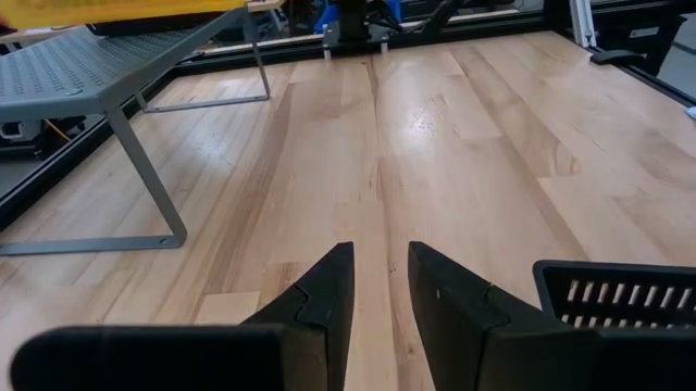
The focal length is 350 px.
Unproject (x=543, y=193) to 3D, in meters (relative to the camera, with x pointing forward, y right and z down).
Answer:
(0.296, 0.162, -0.004)

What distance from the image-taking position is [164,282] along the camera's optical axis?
27.2 cm

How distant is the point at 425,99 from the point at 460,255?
0.28 metres

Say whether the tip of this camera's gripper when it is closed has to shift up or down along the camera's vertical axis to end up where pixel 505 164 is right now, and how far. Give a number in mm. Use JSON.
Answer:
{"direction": "up", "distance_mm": 52}

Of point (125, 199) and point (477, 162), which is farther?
point (125, 199)

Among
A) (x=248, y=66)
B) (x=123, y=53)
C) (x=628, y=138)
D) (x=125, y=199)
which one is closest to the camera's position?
(x=123, y=53)

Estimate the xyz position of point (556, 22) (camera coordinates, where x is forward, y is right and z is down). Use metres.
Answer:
(0.623, 0.367, -0.316)

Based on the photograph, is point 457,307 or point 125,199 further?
point 125,199

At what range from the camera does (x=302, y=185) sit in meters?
0.35

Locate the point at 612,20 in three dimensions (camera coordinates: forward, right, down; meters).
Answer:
(0.616, 0.463, -0.316)

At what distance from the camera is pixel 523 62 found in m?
0.53

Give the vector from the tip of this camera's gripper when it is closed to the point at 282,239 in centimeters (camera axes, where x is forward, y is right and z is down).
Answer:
(18.4, -6.7, 1.5)

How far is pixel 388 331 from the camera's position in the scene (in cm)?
21.7

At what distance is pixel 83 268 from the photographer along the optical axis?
297mm

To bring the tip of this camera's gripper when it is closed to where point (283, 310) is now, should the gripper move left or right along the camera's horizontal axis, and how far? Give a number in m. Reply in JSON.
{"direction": "left", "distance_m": 0.022}

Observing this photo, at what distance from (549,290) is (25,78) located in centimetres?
40.0

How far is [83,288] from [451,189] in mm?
318

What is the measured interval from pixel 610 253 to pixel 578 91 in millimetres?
278

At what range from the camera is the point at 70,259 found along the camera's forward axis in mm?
309

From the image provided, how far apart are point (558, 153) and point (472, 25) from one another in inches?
16.83

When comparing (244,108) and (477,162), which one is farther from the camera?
(244,108)

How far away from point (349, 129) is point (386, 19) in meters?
0.36

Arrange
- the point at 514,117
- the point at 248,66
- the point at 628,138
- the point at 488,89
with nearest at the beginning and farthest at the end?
1. the point at 628,138
2. the point at 514,117
3. the point at 488,89
4. the point at 248,66

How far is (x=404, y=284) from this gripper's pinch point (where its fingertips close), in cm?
14.2

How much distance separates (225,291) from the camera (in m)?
0.26

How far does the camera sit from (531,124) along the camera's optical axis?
0.39m

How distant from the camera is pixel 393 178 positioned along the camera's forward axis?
340 mm
